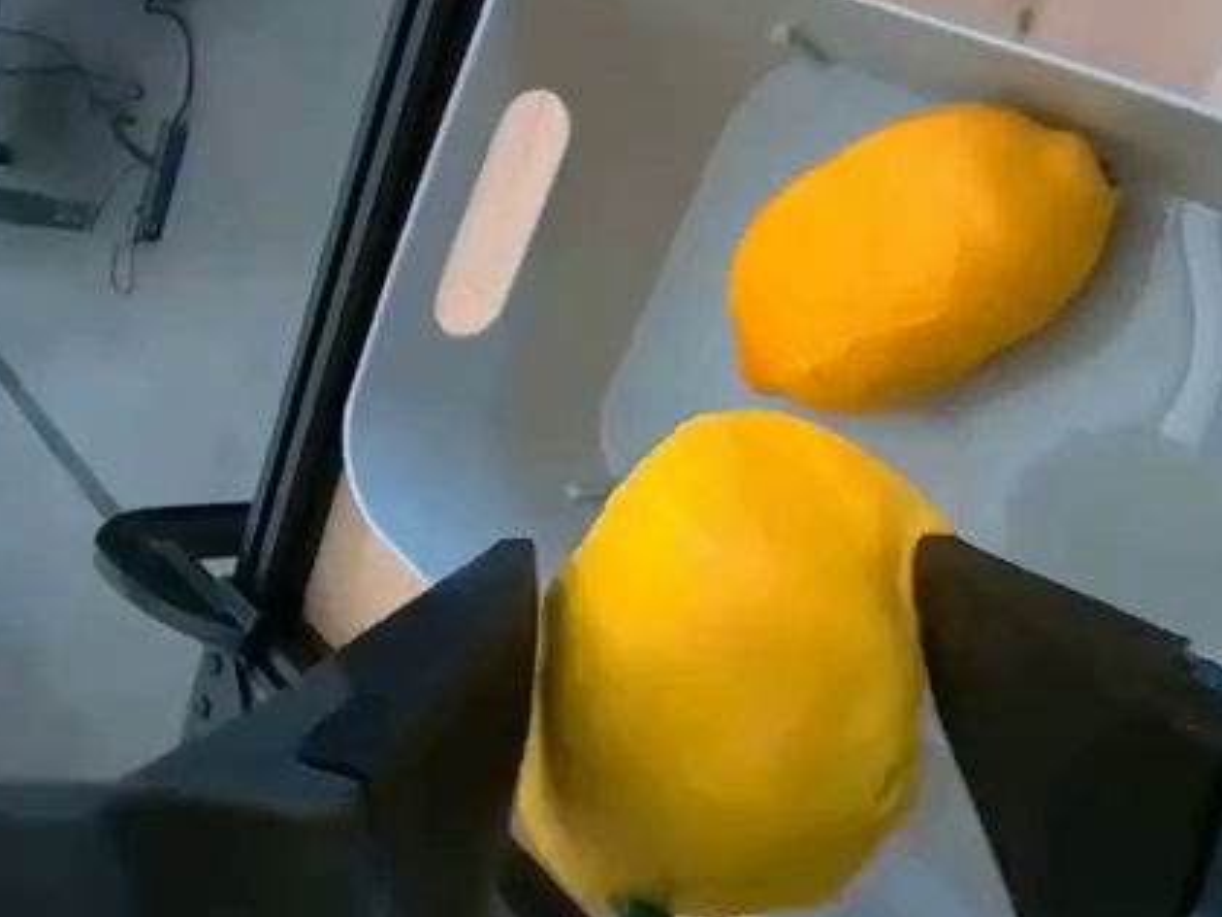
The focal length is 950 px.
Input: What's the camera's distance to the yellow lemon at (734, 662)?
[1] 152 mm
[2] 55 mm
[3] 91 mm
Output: [3] 91 mm
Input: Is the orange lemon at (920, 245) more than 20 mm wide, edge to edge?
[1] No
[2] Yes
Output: [2] Yes
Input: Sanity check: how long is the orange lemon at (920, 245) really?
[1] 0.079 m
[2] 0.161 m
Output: [1] 0.079 m
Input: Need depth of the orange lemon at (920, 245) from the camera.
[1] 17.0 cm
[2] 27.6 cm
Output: [1] 17.0 cm
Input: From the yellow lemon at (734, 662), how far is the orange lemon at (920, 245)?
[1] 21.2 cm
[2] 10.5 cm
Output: [2] 10.5 cm
